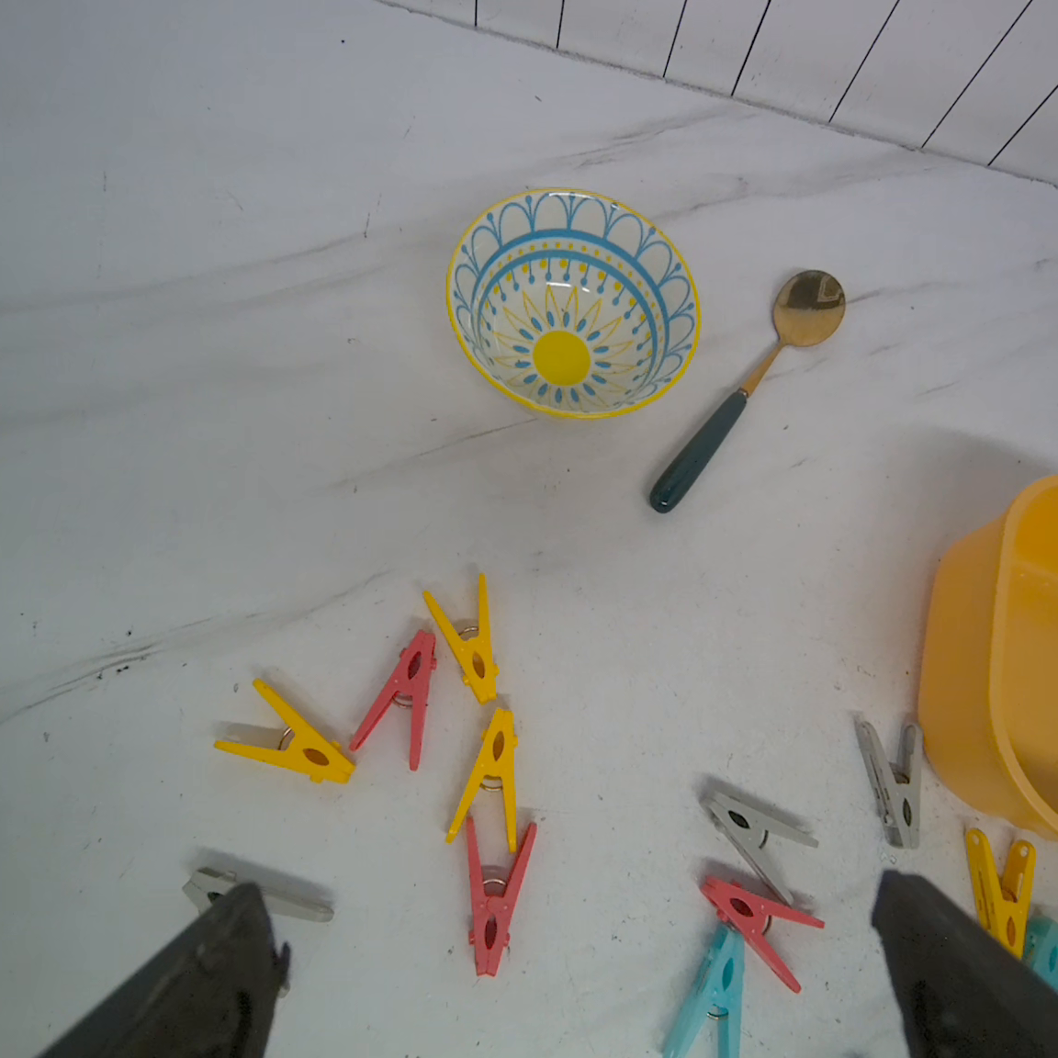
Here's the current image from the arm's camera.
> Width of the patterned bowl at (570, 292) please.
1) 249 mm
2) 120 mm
2)
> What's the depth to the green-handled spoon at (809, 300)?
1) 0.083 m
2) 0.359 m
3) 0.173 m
2)
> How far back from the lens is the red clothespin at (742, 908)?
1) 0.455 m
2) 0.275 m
2)
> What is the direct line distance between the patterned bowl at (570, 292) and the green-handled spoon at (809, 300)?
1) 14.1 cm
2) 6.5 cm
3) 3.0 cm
1)
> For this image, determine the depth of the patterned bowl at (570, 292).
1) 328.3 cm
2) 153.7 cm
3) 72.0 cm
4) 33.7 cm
4)
